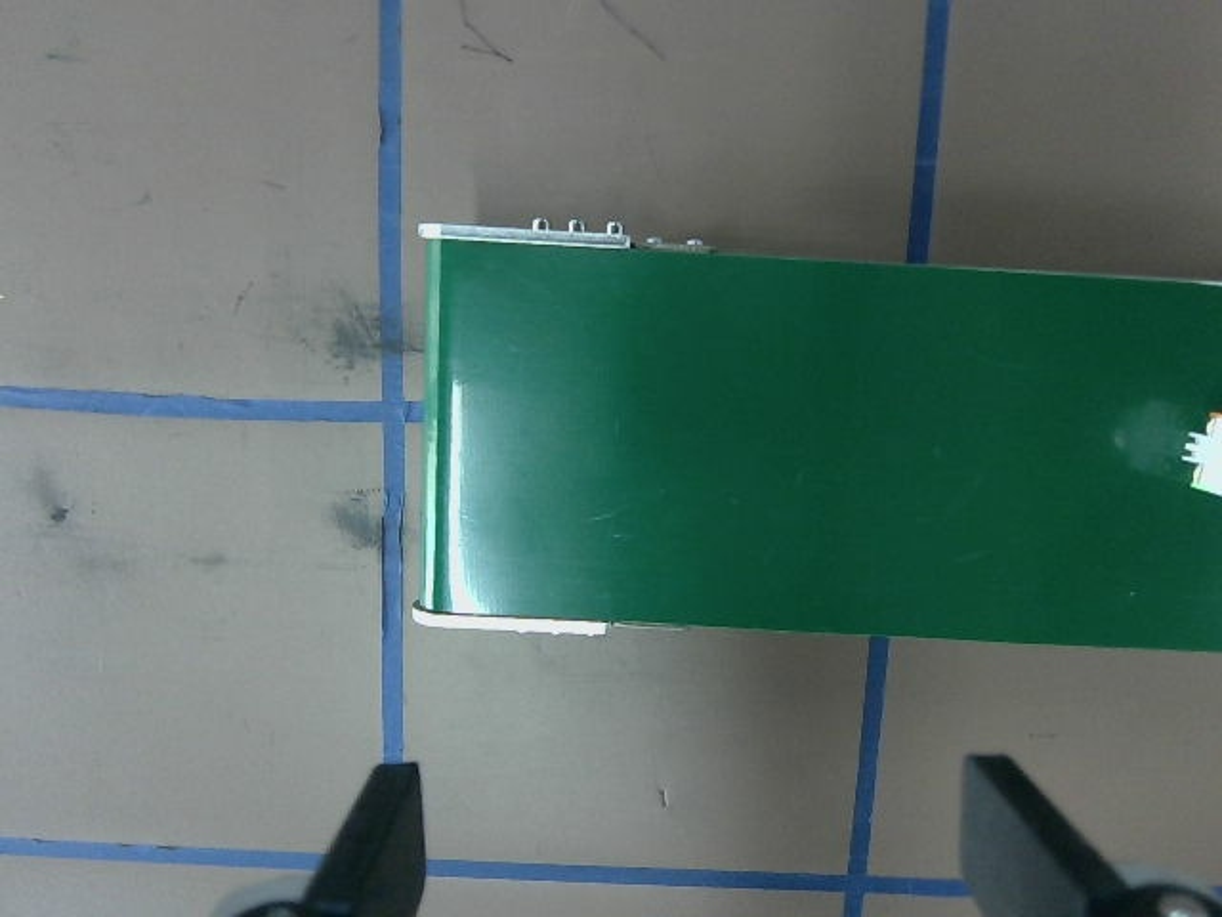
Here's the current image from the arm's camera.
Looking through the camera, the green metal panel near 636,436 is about 350 millimeters away.
